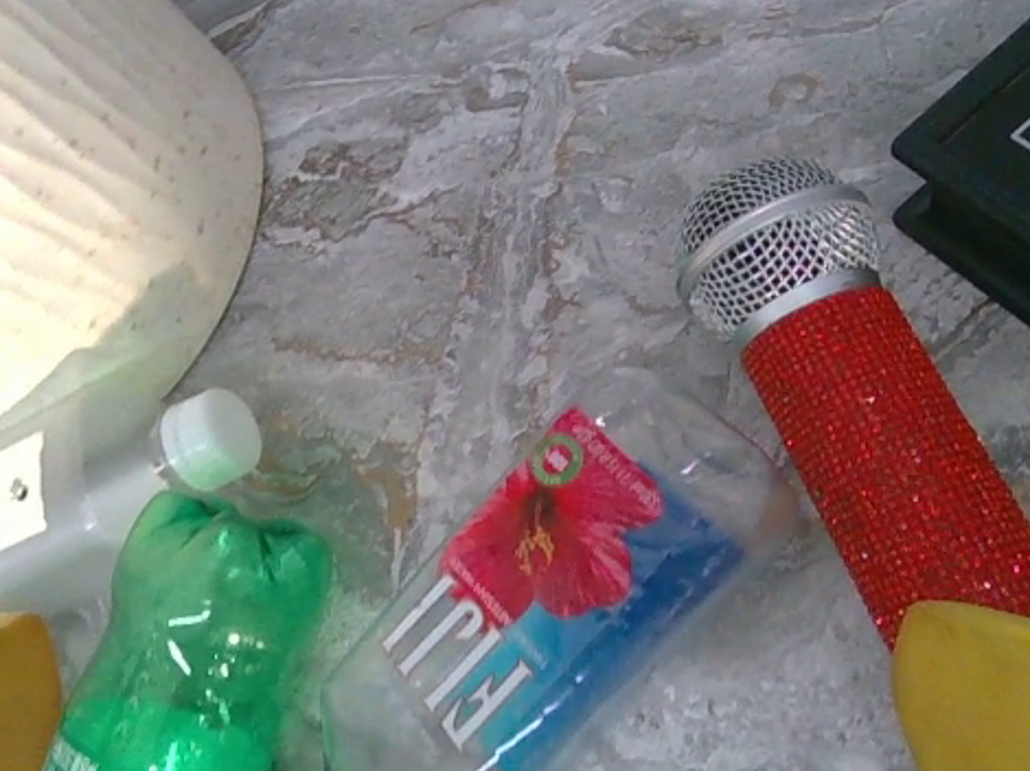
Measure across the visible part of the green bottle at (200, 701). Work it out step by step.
Real span: about 5.7 cm
Endpoints: (89, 663), (282, 730)
Apparent span = sqrt((282 - 89)^2 + (730 - 663)^2) = 204 px
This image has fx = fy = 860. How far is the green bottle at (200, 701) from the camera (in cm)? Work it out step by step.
Depth = focal length * real span / apparent span = 860 * 5.7 / 204 = 24.0 cm
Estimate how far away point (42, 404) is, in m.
0.294
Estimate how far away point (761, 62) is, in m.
0.271
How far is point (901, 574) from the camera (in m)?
0.178
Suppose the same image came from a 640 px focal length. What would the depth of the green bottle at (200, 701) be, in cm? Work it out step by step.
Depth = focal length * real span / apparent span = 640 * 5.7 / 204 = 17.9 cm
